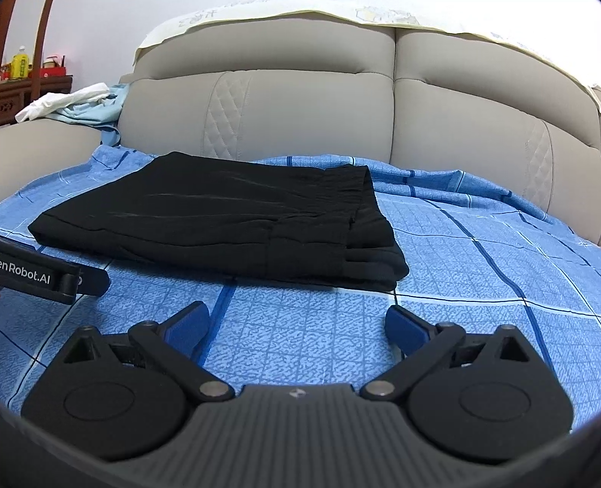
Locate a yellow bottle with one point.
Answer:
(19, 60)

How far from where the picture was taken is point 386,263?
0.578 ft

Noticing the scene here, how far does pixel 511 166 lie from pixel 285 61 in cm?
52.0

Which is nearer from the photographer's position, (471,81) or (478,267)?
(478,267)

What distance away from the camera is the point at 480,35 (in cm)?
41.5

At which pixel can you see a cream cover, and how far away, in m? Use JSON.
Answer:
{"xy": [301, 15], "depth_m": 0.478}

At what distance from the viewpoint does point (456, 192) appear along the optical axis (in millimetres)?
451

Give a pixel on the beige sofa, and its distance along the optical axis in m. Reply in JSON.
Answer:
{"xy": [301, 107], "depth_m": 0.501}

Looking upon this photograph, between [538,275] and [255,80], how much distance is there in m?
0.579

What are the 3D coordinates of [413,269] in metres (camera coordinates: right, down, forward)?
(0.086, 0.020, 0.204)

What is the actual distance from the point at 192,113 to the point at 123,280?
1.593 ft

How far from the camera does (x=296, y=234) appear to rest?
165 mm

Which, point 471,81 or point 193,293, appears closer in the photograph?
point 193,293

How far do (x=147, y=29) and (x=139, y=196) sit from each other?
3.364ft

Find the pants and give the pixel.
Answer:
(210,221)

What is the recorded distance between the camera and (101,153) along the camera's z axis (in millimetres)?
507

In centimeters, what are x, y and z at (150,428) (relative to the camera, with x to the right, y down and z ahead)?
(-2.8, 3.5, 4.0)

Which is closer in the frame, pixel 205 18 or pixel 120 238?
pixel 120 238

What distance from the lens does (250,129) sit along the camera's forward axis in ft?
1.684

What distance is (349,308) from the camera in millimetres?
163

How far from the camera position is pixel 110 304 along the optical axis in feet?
0.492
